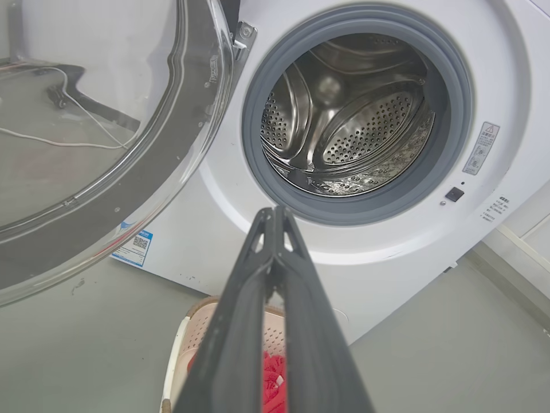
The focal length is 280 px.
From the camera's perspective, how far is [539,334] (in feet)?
4.259

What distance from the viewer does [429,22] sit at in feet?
1.107

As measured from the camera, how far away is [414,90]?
0.724 m

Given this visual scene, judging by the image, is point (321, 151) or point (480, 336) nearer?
point (321, 151)

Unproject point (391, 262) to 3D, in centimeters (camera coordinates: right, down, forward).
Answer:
(22.1, 10.7, 53.8)

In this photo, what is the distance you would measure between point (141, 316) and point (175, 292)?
0.084 metres

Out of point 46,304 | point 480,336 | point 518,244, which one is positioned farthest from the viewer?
point 518,244

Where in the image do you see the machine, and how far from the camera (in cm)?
(373, 246), 54.1 cm

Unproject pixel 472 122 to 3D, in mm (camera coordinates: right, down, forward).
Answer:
(289, -123, 401)

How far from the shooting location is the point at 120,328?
543 mm

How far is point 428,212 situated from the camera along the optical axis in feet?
1.618

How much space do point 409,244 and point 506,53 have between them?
0.329 m

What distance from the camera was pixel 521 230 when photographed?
5.216 feet

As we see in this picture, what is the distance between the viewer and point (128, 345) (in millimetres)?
528

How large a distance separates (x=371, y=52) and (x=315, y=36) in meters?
0.373

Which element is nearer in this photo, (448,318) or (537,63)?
(537,63)

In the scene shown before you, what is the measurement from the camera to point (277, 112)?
2.564 feet

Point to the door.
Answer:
(57, 160)

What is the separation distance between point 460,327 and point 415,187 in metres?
0.879
